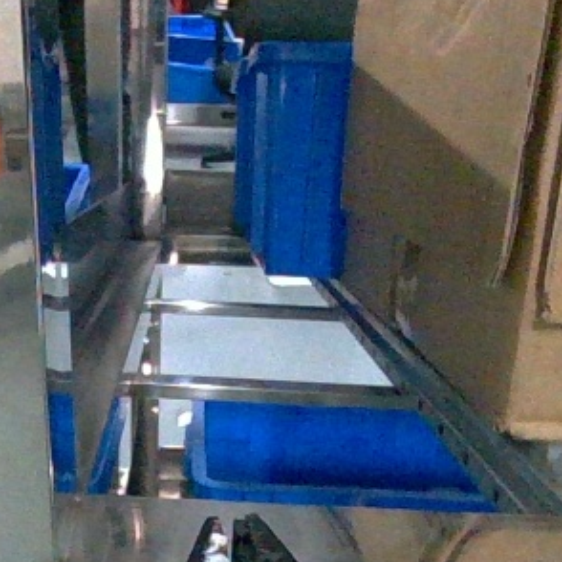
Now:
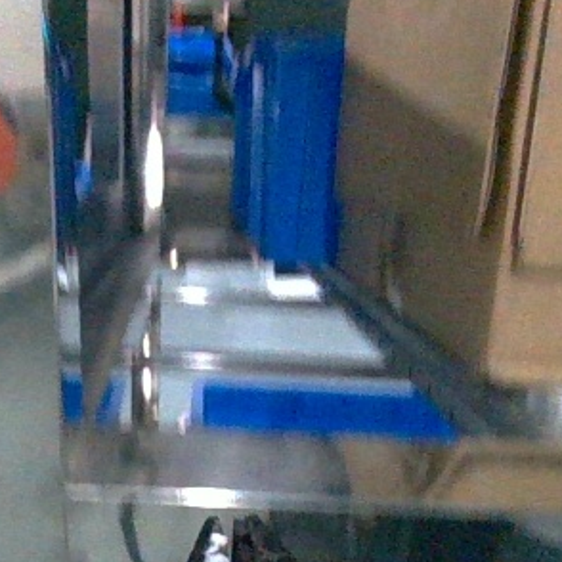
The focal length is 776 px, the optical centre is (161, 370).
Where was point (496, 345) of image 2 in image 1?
[517, 402]
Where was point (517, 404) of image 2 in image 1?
[537, 455]
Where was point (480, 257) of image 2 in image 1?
[501, 303]
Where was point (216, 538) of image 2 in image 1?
on the gripper
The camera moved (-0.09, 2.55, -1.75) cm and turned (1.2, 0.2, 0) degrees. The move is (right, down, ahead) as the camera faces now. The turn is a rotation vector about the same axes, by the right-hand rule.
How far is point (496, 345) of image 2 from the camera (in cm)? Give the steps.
Match in image 1: (517, 402)
Lens distortion: small
Without the rotation = (517, 402) rotated by (-1.2, -0.2, 0) degrees = (514, 418)
Shift in y = 418 - 345 = 73 px
Pixels from centre = 418 - 370 = 48 px
Depth = (focal length × move down - pixels from centre × move ahead) / shift = (776 × 2.55 - 48 × (-1.75)) / 73 = (1978.8 - (-84)) / 73 = 2062.8 / 73 = 28.3 cm
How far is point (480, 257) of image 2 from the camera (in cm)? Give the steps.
Match in image 1: (501, 303)
Lens distortion: small
Without the rotation = (501, 303) rotated by (-1.2, -0.2, 0) degrees = (497, 319)
Shift in y = 319 - 257 = 62 px
Pixels from centre = 319 - 370 = -51 px
Depth = (focal length × move down - pixels from centre × move ahead) / shift = (776 × 2.55 - (-51) × (-1.75)) / 62 = (1978.8 - 89.25) / 62 = 1889.55 / 62 = 30.5 cm
